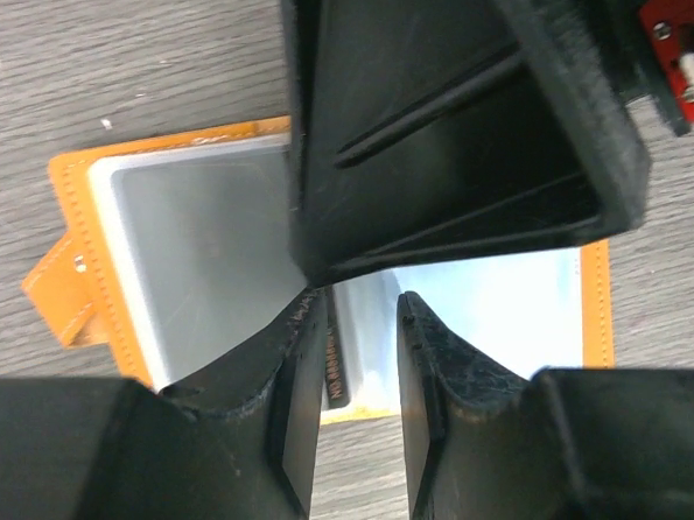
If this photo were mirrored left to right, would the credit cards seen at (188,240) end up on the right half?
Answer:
Yes
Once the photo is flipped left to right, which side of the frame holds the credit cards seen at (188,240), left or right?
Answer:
Right
